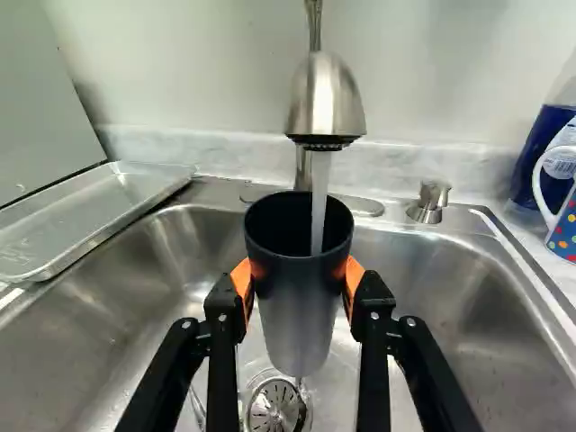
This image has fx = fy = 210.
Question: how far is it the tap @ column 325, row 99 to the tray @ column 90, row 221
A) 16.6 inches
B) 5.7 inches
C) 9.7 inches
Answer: A

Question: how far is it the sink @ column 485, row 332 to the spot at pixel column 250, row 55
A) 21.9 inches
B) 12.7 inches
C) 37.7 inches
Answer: A

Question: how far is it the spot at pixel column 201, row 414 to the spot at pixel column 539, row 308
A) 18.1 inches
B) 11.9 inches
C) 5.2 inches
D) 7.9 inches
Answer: A

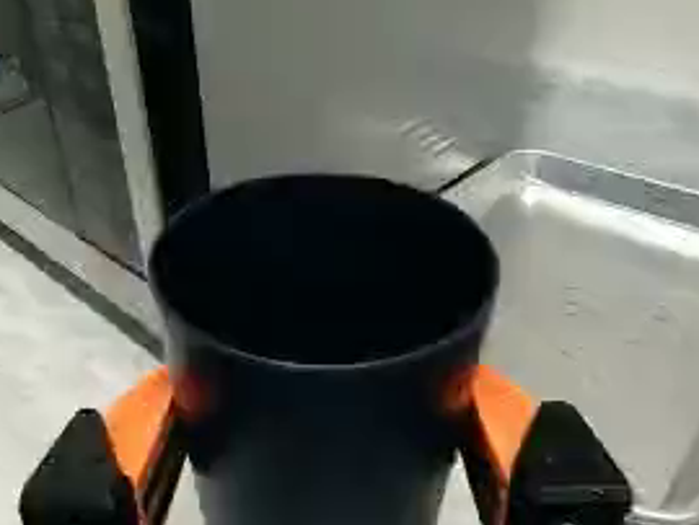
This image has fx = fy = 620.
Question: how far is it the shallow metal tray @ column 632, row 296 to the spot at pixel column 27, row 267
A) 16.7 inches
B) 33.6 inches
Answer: A

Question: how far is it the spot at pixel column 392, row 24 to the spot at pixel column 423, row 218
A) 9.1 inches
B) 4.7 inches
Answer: A

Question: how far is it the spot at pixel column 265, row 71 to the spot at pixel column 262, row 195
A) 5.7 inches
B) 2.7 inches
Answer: A

